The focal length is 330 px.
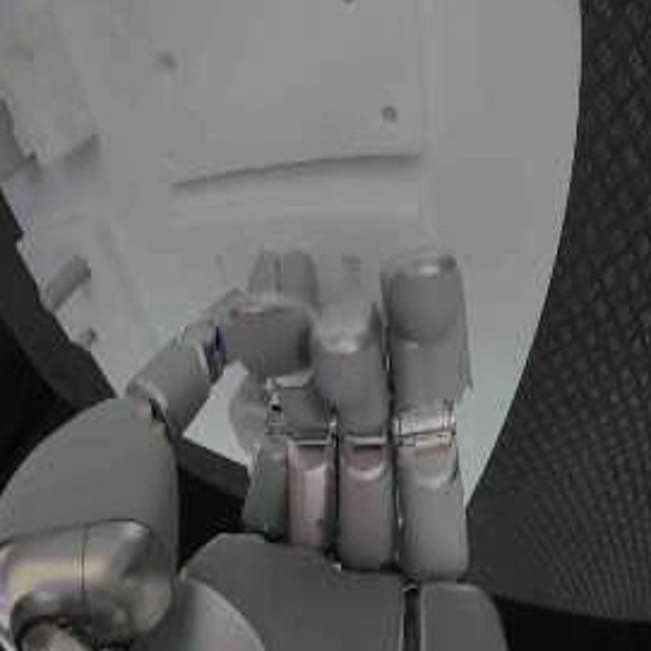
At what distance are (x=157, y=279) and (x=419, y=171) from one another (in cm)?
15.3

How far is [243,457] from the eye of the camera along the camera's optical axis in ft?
0.933

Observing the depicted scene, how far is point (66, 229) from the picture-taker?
16.7 centimetres

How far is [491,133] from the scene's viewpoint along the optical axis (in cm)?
9.2

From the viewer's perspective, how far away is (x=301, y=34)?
0.085 metres

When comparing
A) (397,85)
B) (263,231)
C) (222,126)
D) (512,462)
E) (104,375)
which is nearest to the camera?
(397,85)

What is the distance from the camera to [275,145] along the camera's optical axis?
0.108 meters

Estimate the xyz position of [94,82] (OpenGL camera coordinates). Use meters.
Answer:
(-0.102, 0.097, -0.111)

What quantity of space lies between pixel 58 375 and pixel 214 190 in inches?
19.85

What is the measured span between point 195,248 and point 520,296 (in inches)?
5.71

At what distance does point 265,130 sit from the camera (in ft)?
0.346

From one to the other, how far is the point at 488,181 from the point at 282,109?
7.1cm

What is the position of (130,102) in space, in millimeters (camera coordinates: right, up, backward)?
(-80, 83, -113)

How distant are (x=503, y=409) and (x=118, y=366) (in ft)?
0.971

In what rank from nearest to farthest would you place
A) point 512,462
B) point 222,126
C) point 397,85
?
1. point 397,85
2. point 222,126
3. point 512,462

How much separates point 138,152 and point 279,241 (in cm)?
8.0

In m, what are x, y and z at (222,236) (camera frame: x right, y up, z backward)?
(-0.045, 0.032, -0.136)

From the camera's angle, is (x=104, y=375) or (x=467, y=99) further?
(x=104, y=375)

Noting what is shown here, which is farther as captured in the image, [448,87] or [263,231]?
[263,231]

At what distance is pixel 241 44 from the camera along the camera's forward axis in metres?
0.089

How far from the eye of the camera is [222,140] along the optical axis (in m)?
0.111

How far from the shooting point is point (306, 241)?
12.5 cm

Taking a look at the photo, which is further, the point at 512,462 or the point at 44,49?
the point at 512,462
